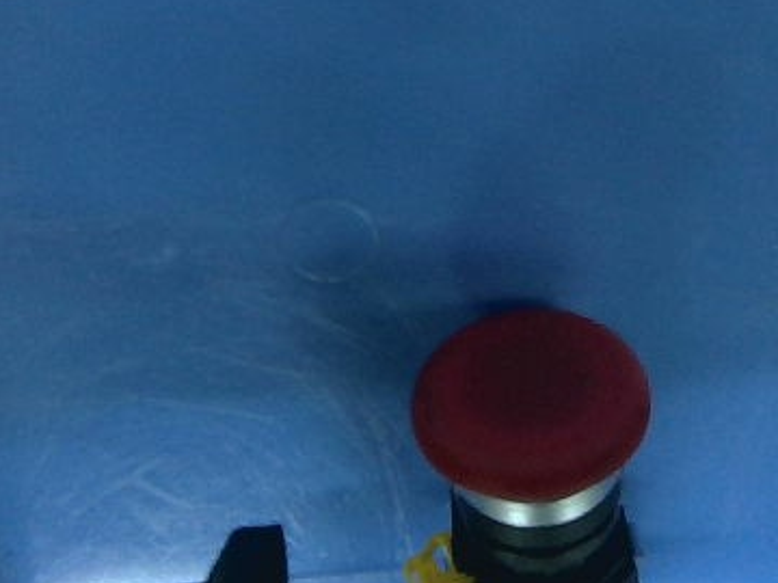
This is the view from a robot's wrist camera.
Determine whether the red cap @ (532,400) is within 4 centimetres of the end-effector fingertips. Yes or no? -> Yes
